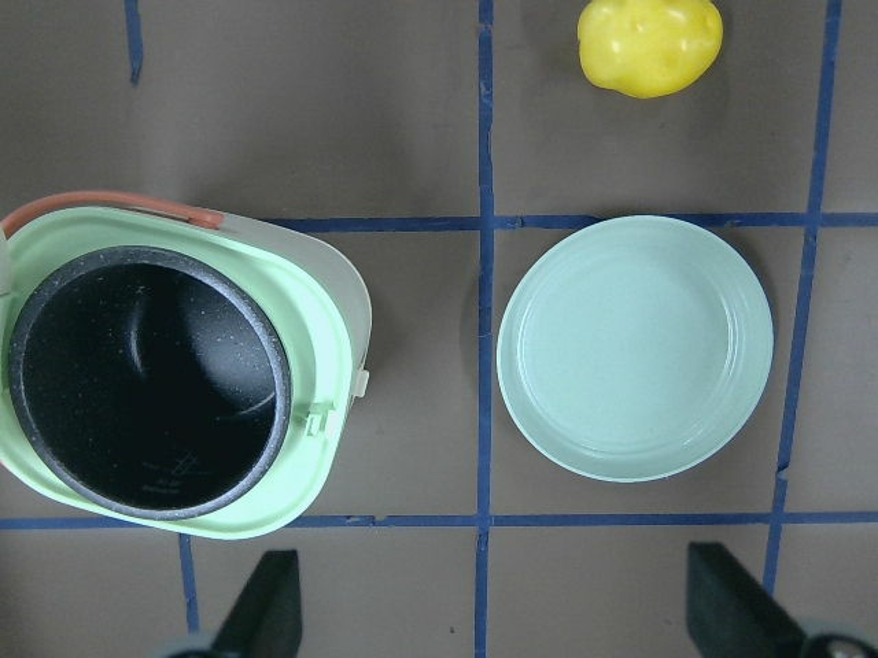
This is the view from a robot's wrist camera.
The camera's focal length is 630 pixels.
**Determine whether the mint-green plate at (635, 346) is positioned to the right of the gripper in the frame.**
yes

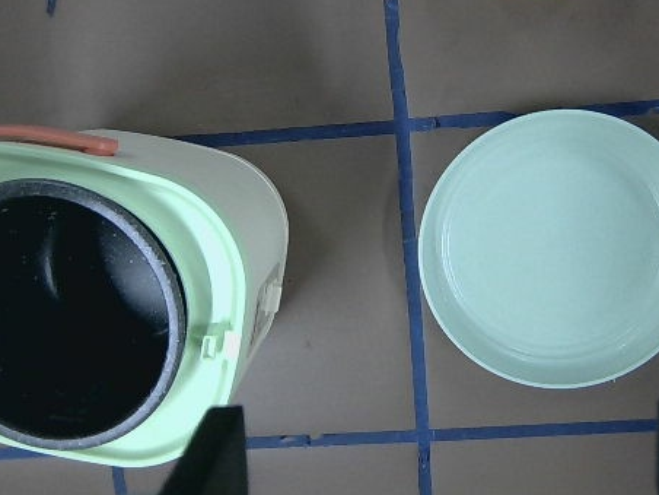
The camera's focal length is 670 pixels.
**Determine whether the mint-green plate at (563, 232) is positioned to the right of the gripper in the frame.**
yes

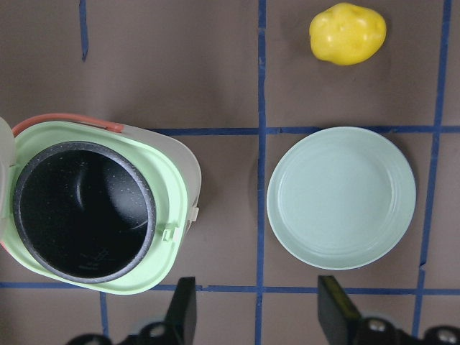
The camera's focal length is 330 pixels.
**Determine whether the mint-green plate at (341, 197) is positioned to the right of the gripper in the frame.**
yes

